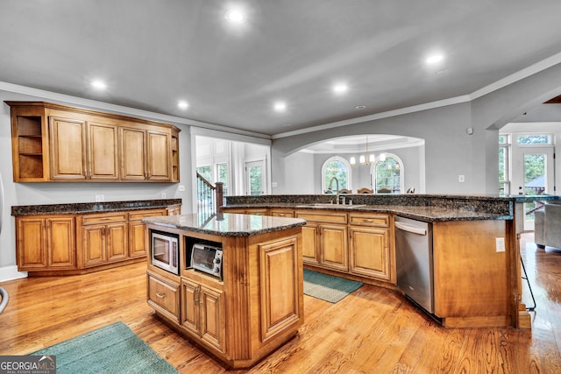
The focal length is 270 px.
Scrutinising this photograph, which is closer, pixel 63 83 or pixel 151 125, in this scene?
pixel 63 83

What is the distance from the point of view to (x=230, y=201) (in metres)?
4.73

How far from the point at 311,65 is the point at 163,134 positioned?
288cm

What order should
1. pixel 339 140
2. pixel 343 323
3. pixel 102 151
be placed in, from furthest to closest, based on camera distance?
pixel 339 140 > pixel 102 151 > pixel 343 323

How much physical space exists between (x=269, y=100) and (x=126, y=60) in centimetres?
195

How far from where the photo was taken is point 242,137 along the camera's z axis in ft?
19.9

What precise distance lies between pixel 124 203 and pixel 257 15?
3.60 metres

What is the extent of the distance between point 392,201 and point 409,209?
640mm

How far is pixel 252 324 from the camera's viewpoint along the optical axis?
1673 mm

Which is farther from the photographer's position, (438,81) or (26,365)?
(438,81)

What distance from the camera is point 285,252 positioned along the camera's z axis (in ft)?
6.24

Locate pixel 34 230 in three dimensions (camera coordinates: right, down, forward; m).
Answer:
(-3.14, 0.56, 3.39)

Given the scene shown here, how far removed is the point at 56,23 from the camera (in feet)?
6.96

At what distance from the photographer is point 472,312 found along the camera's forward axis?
84.4 inches

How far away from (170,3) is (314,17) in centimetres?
107

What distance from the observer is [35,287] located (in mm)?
3096

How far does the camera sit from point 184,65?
9.39 feet

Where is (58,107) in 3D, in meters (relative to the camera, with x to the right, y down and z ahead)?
(-2.93, -1.05, 3.51)

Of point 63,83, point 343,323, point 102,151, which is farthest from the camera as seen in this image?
point 102,151

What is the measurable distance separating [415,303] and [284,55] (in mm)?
2744

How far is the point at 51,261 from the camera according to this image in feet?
11.2

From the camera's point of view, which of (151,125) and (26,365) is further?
(151,125)

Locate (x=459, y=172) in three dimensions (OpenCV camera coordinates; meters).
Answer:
(2.74, -0.21, 4.07)
